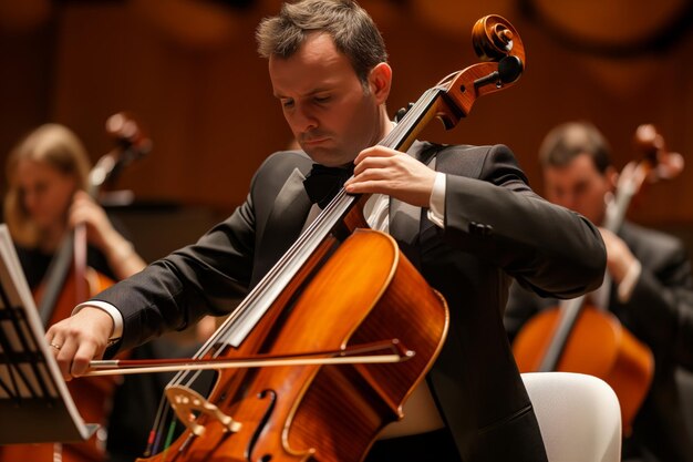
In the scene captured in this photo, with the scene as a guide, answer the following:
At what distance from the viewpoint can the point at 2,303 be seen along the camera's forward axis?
2.38 meters

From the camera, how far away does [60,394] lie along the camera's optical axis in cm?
240

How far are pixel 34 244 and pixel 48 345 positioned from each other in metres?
4.02

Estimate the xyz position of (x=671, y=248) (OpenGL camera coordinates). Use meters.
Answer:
(0.90, -0.05, -5.93)

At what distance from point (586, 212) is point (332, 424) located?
365 cm

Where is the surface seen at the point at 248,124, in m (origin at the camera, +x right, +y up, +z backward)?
(-0.37, 0.40, -8.09)

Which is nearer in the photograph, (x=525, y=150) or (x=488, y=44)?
(x=488, y=44)

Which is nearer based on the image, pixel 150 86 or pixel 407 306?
pixel 407 306

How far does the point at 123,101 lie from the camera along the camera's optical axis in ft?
26.6

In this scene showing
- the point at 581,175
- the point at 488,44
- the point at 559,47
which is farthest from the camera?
the point at 559,47

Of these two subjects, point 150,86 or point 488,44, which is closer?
point 488,44

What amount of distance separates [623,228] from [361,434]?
362cm

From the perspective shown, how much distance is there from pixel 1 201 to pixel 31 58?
1.14 metres

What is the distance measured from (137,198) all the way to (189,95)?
563mm

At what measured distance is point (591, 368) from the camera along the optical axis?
17.7 ft

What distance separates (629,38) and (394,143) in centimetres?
459

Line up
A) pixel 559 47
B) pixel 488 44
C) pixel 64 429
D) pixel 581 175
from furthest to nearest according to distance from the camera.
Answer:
pixel 559 47
pixel 581 175
pixel 488 44
pixel 64 429

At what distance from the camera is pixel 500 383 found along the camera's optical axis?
9.03ft

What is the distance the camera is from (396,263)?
8.05 feet

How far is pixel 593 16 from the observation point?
7176 mm

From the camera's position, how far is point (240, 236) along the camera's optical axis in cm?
324

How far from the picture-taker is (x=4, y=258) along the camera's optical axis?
2297 mm

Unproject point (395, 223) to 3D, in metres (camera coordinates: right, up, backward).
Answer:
(0.07, 0.01, -2.89)
